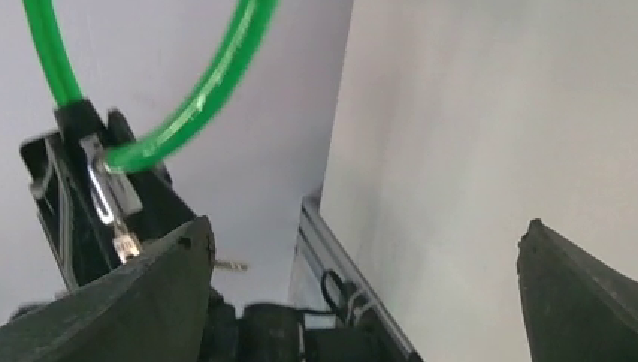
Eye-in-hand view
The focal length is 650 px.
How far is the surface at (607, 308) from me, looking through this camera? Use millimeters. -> 91 mm
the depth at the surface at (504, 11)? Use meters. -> 0.432 m
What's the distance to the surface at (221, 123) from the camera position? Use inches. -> 32.1 in
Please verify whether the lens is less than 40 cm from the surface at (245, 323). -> no
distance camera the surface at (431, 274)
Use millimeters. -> 515 mm
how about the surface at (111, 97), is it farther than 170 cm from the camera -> no
